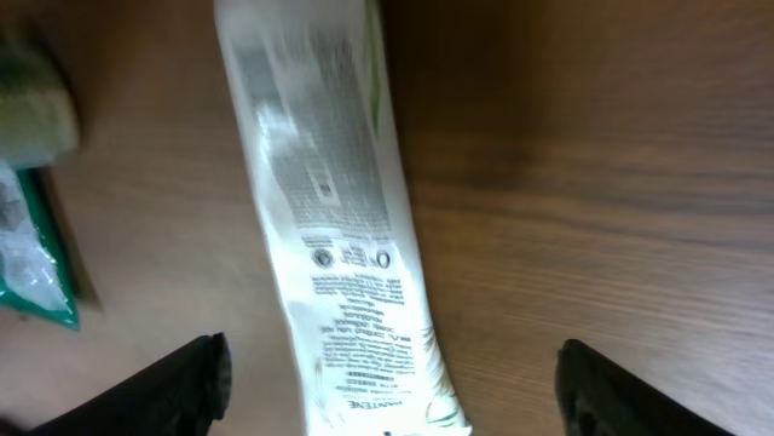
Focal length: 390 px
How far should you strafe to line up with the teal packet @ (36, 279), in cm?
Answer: left by 26.1 cm
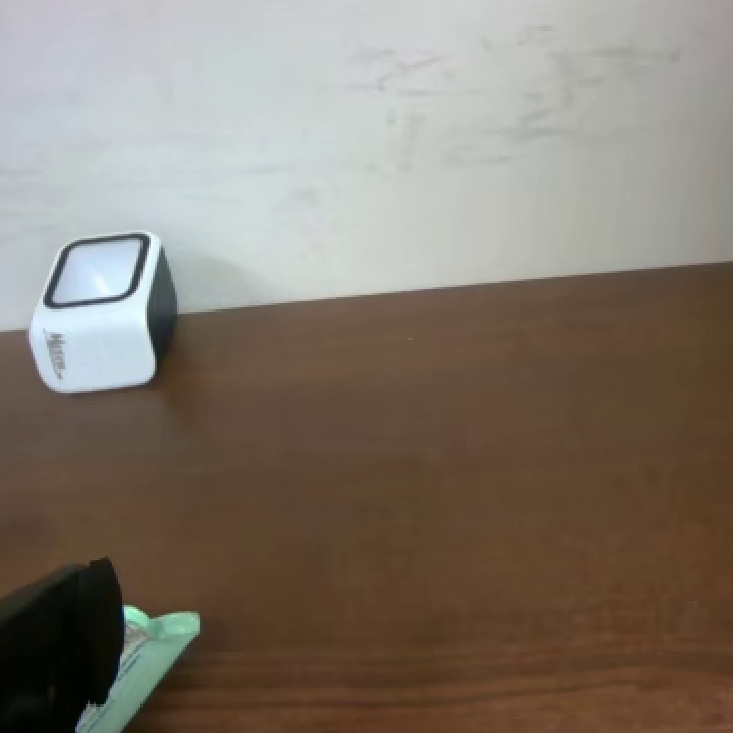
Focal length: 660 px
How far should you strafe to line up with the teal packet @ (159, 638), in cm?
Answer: left by 11.6 cm
